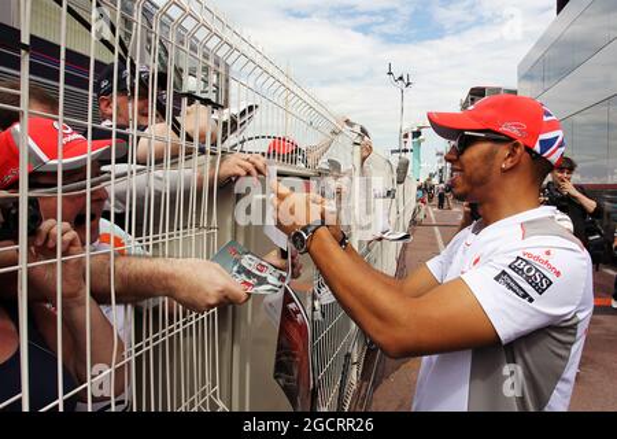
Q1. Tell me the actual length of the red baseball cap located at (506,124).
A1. 0.28 meters.

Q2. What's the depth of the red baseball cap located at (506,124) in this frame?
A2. 1.41 meters.

